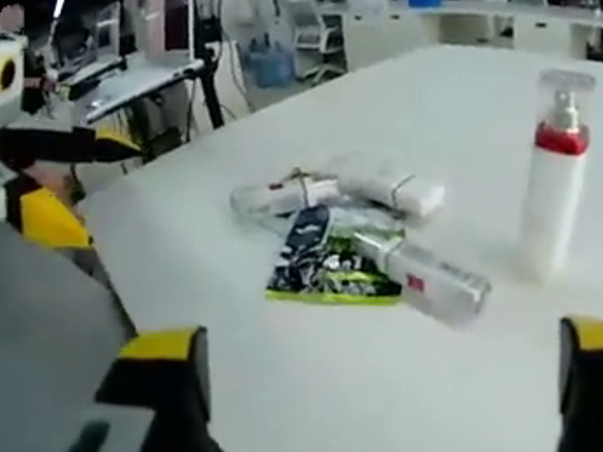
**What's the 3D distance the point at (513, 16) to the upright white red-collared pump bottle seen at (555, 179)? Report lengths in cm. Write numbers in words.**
two hundred thirty centimetres

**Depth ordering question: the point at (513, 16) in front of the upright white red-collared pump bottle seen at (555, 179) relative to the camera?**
no

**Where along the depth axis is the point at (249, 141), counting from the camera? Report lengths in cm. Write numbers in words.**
sixty-one centimetres

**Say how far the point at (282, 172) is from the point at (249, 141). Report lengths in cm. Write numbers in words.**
fifteen centimetres

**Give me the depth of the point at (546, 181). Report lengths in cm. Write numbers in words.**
twenty centimetres

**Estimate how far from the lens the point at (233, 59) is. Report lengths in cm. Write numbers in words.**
two hundred seven centimetres

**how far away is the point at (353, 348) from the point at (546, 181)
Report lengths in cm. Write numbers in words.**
eighteen centimetres

